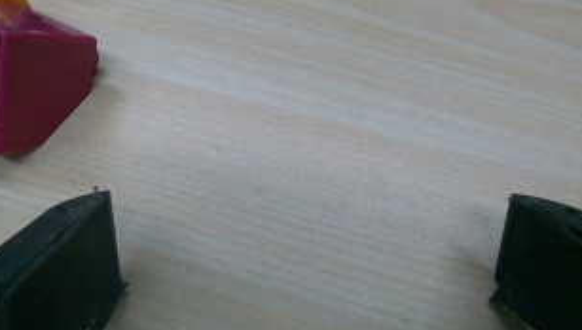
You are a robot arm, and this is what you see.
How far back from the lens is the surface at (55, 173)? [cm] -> Somewhere near 10.9 cm.
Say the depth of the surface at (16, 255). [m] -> About 0.056 m from the camera.
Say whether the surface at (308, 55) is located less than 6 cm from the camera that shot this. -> No.
